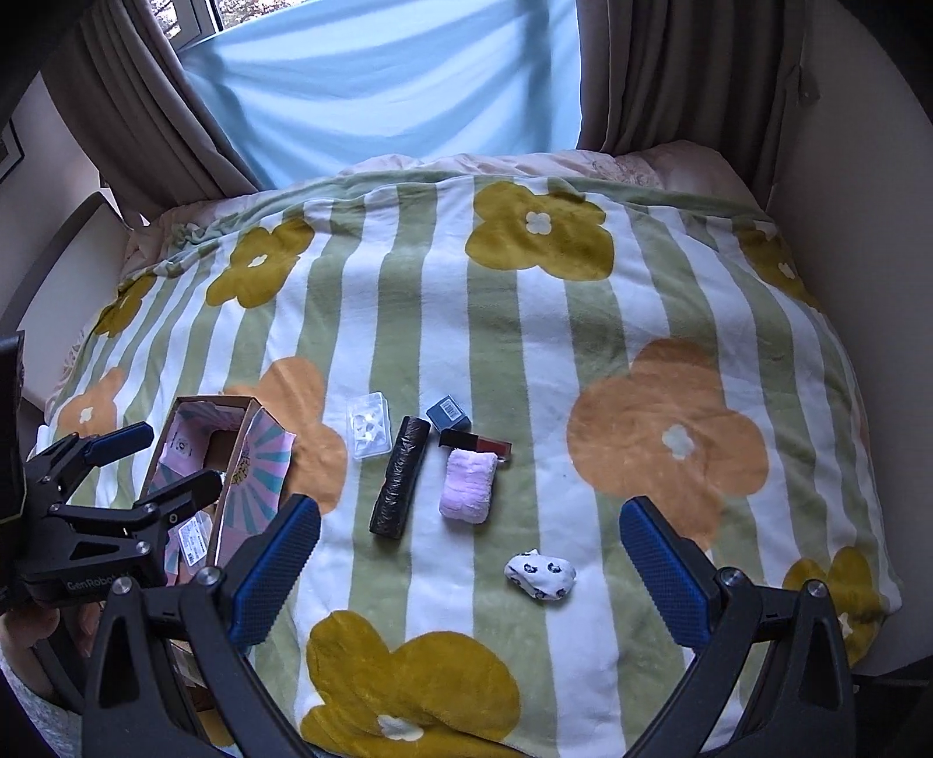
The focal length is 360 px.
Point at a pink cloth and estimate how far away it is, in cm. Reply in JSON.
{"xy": [467, 485], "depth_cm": 37.4}
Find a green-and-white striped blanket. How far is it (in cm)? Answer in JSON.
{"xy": [642, 340], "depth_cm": 43.1}
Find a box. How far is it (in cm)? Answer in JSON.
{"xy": [205, 432], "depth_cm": 44.5}
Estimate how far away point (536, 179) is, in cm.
59.6
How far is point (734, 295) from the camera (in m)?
0.394
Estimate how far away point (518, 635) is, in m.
0.295
